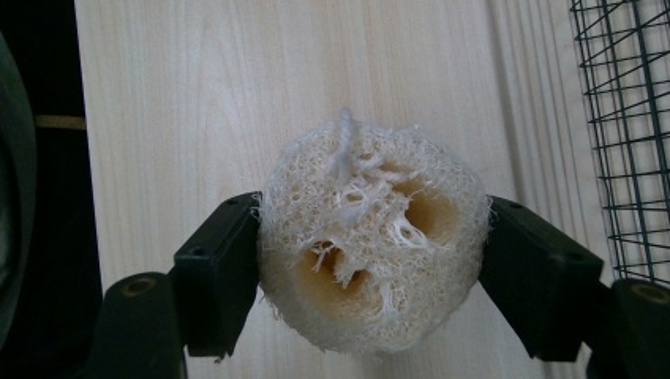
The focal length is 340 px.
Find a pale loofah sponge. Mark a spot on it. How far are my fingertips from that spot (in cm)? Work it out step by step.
Where the fingertips would meet: pixel (361, 209), depth ≈ 11.2 cm
Pale loofah sponge: pixel (375, 204), depth ≈ 7.3 cm
Forward = object depth − fingertip depth = 7.3 − 11.2 = -3.9 cm
Right of the fingertips ≈ 0.0 cm
Down from the fingertips ≈ -0.3 cm
Total distance = √(forward² + right² + down²) = √((-3.9)² + 0.0² + (-0.3)²) = 3.9 cm
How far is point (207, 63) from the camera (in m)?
0.172
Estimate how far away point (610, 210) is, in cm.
15.7
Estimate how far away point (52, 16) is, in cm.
26.8
